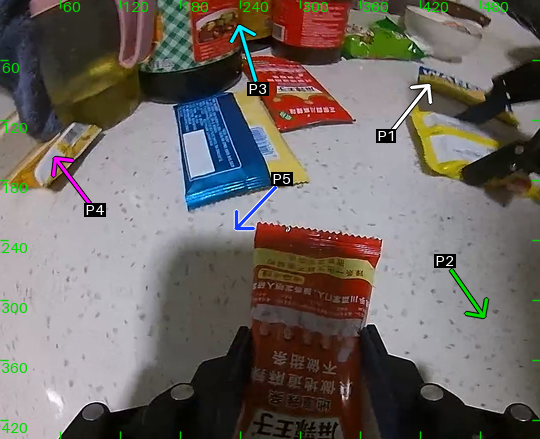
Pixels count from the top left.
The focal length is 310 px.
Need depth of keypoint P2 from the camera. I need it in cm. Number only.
12.7
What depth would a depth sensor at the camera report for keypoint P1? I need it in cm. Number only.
28.8
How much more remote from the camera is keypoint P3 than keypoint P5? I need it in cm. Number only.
6.9
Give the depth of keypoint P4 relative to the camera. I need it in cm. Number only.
18.5
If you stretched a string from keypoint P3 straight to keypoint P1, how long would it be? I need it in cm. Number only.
20.8
